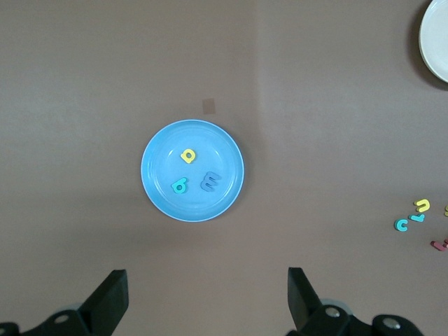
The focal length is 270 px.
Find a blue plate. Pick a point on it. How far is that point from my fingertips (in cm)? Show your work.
Where the fingertips would meet: pixel (209, 273), depth ≈ 16.4 cm
Blue plate: pixel (157, 189), depth ≈ 53.8 cm
Forward = object depth - fingertip depth = 53.8 - 16.4 = 37.4 cm
Right of the fingertips ≈ -12.5 cm
Down from the fingertips ≈ -2.6 cm
Distance = √(forward² + right² + down²) = √(37.4² + (-12.5)² + (-2.6)²) = 39.5 cm
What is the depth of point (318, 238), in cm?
55.5
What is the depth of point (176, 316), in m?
0.572
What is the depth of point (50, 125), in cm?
53.9
